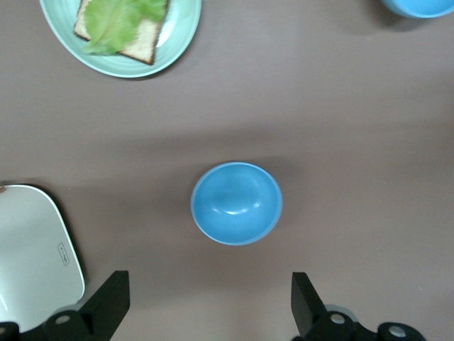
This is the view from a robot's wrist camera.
How far left/right must the TCP travel to sit in line with the blue bowl at (237, 198)? Reply in plain English.
=> Something like 23 millimeters to the right.
How big is the sideways gap from the hand to the green plate at (60, 12), and which way? Reply in plain English.
=> Close to 208 millimeters to the left.
What forward distance along the gripper's axis separates the fingertips from the green plate at (60, 12)? Reply in plain English.
=> Approximately 211 millimeters.
What is the depth gap between the gripper fingertips and the blue bowl at (237, 198), along the approach direction only? Reply in plain English.
=> It's 292 millimeters.
